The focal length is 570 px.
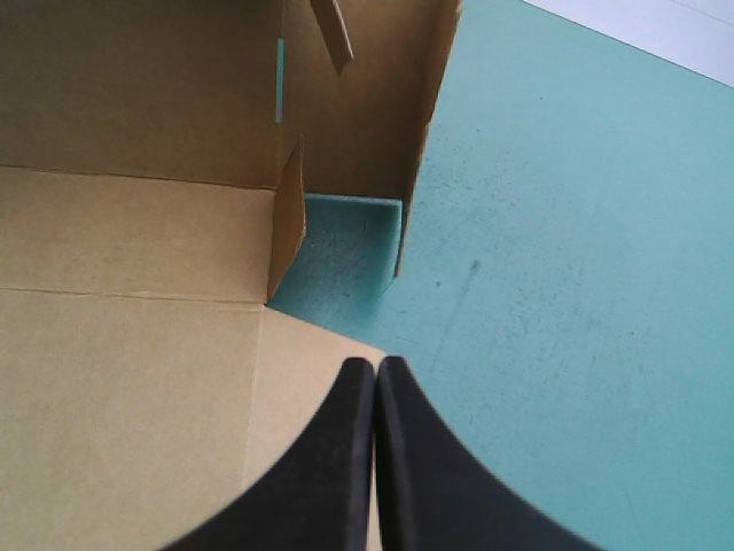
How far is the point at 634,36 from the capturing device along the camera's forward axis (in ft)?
2.156

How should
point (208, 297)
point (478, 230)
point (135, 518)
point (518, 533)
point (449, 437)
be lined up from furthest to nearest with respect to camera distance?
1. point (478, 230)
2. point (208, 297)
3. point (135, 518)
4. point (449, 437)
5. point (518, 533)

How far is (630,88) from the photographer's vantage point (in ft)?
1.984

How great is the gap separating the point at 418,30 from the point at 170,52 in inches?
5.62

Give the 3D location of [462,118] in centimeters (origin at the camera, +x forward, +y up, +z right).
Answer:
(53.8, 12.3, 9.2)

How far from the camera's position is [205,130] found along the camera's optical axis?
390mm

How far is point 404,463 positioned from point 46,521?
12.67 inches

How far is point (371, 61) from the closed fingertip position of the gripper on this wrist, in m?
0.264

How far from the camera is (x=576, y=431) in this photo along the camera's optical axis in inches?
15.91

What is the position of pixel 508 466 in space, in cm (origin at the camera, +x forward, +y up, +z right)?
(38.3, -14.6, 9.6)

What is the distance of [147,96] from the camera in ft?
1.180

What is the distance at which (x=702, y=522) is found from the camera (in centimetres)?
38.8

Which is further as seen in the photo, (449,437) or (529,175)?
(529,175)

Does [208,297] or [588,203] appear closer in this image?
[208,297]

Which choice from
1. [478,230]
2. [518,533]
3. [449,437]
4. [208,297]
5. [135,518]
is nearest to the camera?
[518,533]

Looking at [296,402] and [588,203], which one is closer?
[296,402]

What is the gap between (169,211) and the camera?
0.427m

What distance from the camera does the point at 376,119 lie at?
0.383 metres

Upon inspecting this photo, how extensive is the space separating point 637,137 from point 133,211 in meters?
0.473

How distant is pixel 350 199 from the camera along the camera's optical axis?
47.0 cm

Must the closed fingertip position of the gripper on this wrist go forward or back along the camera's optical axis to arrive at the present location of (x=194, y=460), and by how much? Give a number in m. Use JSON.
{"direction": "forward", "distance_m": 0.221}

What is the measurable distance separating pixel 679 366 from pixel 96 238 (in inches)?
17.67

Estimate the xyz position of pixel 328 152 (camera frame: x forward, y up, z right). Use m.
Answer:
(0.412, 0.070, -0.027)

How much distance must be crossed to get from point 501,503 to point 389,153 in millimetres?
356

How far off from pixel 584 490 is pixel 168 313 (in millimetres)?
306

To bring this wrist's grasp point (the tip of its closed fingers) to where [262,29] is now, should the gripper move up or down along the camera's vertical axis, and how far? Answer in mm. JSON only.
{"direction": "up", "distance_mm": 156}

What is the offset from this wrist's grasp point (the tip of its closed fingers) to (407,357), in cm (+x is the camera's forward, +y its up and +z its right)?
(28.6, -4.6, 2.9)
